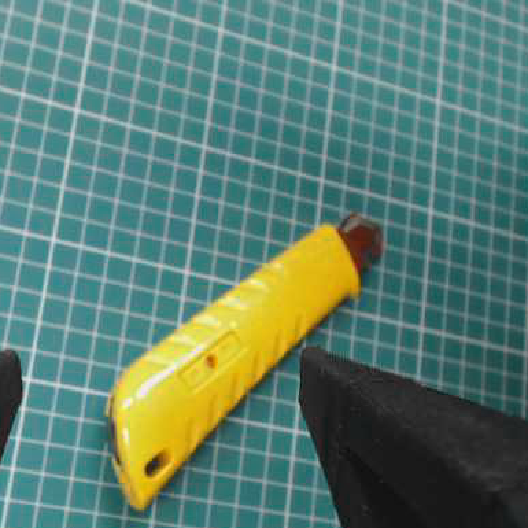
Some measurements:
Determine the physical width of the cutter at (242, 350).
The cutter at (242, 350): about 31 mm.
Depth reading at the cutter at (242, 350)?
Estimated at 296 mm.
